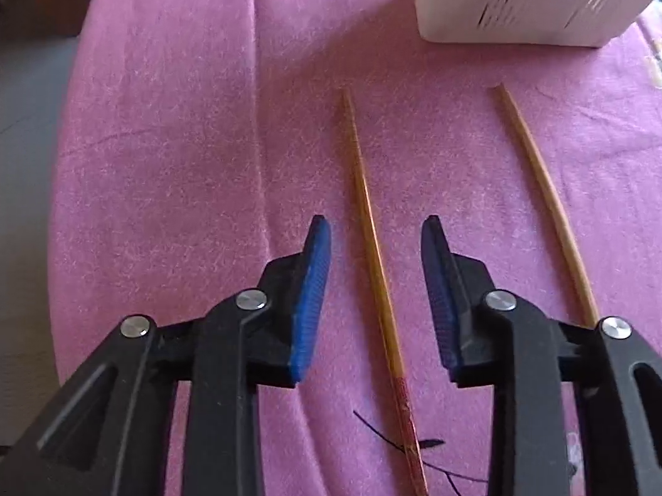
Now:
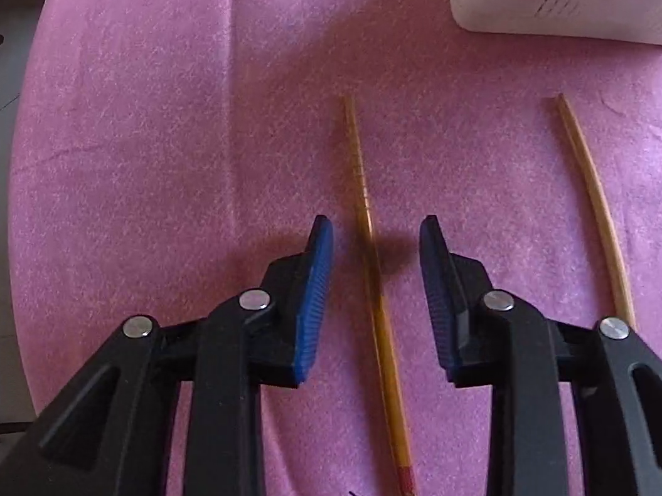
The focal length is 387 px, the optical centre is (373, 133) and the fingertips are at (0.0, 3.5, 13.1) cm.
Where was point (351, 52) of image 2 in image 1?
[346, 58]
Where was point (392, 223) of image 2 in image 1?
[379, 175]
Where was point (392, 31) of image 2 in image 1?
[375, 43]
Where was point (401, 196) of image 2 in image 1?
[385, 156]
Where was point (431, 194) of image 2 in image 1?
[407, 154]
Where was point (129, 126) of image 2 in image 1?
[174, 114]
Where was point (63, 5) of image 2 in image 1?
[104, 23]
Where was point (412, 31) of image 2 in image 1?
[390, 42]
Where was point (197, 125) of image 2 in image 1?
[232, 111]
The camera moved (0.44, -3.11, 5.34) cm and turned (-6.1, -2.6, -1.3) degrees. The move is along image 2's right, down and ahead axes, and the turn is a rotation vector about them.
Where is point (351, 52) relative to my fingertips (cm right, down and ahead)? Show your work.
Same point in image 1: (346, 58)
Lens distortion: small
With the camera's turn undone = (346, 58) rotated by (6.1, 2.6, 1.3) degrees = (365, 14)
Disparity in y = 14 - 52 = -38 px
Pixels from centre = 14 - 133 = -119 px
Depth = (focal length · move down - pixels from centre · move ahead) / disparity = (387 · (-3.11) - (-119) · 5.34) / (-38) = (-1203.57 - (-635.46)) / (-38) = -568.11 / (-38) = 15.0 cm
Right of the camera = (x - centre x) · depth / focal length = (351 - 373) · 15.0 / 387 = -0.9 cm
Down from the camera = (y - centre y) · depth / focal length = (52 - 133) · 15.0 / 387 = -3.1 cm
From the fingertips = (right, down, depth) - fingertips = (-0.9, -3.1, 15.0) - (0.0, 3.5, 13.1) = (-0.9, -6.6, 1.9) cm
Between the fingers? no
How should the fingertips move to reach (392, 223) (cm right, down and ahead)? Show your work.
Same point in image 1: (379, 175)
Lens distortion: small
With the camera's turn undone = (379, 175) rotated by (6.1, 2.6, 1.3) degrees = (396, 134)
Disparity in y = 134 - 223 = -89 px
Pixels from centre = 134 - 133 = 1 px
Depth = (focal length · move down - pixels from centre · move ahead) / disparity = (387 · (-3.11) - 1 · 5.34) / (-89) = (-1203.57 - 5.34) / (-89) = -1208.91 / (-89) = 13.6 cm
Right of the camera = (x - centre x) · depth / focal length = (392 - 373) · 13.6 / 387 = 0.7 cm
Down from the camera = (y - centre y) · depth / focal length = (223 - 133) · 13.6 / 387 = 3.2 cm
From the fingertips = (right, down, depth) - fingertips = (0.7, 3.2, 13.6) - (0.0, 3.5, 13.1) = (0.7, -0.3, 0.5) cm
Between the fingers? maybe
